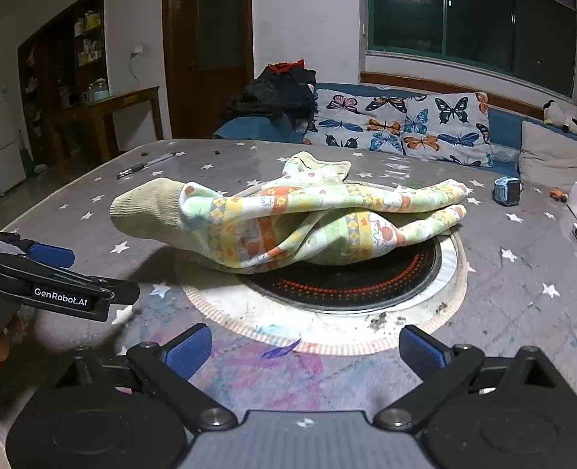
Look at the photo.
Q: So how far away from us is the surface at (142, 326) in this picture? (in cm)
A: 22.3 cm
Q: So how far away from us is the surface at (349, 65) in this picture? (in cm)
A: 187.8 cm
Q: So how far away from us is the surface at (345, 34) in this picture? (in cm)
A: 176.5 cm
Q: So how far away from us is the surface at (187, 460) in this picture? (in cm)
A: 4.1 cm
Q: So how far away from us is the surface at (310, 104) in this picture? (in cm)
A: 180.8 cm
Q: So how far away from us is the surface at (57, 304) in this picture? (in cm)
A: 12.3 cm
